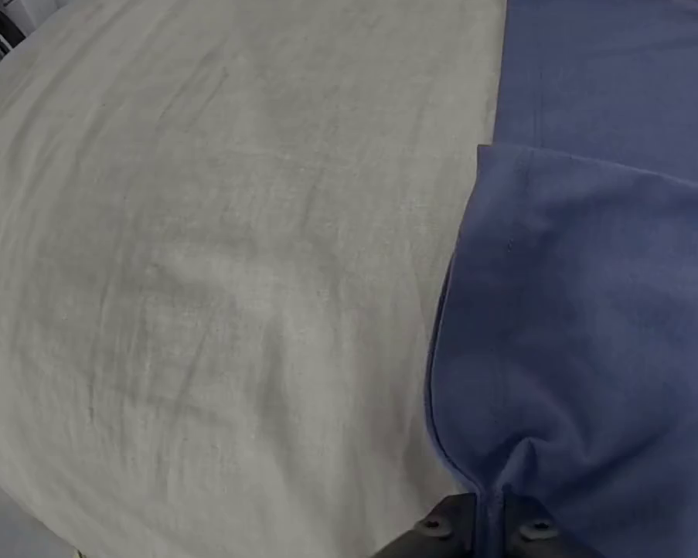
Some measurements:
| camera range to the surface at (x=505, y=76) (meters) | 0.183 |
| the surface at (x=186, y=93) to the surface at (x=304, y=509) dist (meters) | 0.236 |
| closer one (the surface at (x=186, y=93), the surface at (x=546, y=169)) | surface at (x=546, y=169) |
| depth at the surface at (x=304, y=509) (meters) | 0.115 |
| proximity winner the surface at (x=268, y=324) vs the surface at (x=297, y=73) | surface at (x=268, y=324) |
